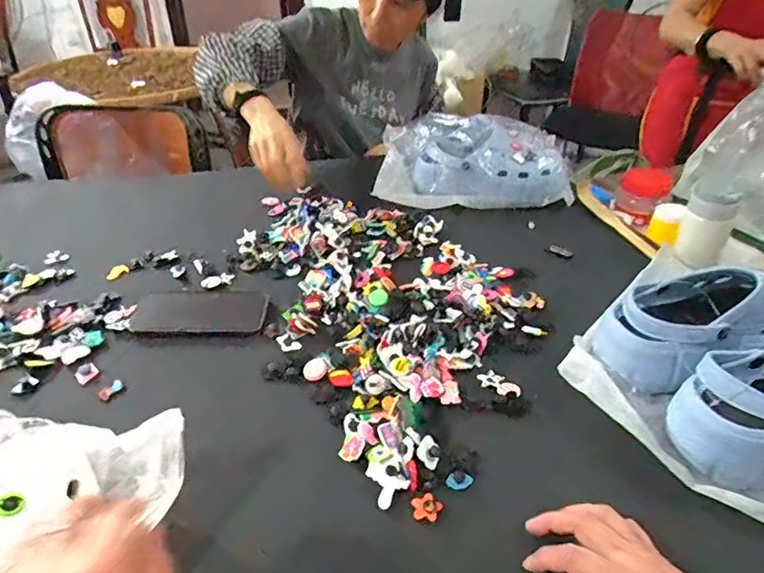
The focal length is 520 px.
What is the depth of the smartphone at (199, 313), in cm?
66.4
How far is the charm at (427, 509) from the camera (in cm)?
44.7
